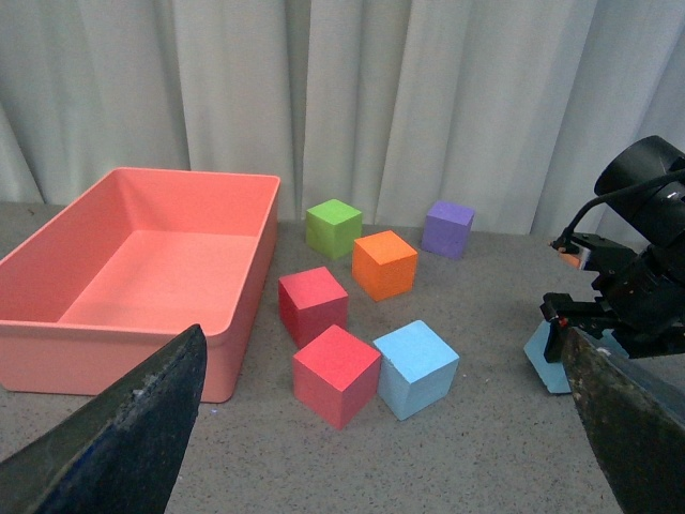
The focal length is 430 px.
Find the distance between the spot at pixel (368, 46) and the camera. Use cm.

60.5 cm

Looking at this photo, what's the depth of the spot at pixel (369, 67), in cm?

62.1 cm

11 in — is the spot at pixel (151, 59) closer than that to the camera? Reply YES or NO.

NO

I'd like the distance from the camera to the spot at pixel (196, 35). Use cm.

59.1 cm

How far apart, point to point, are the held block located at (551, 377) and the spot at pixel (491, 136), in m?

0.376 m

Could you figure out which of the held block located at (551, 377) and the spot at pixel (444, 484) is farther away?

The held block located at (551, 377)

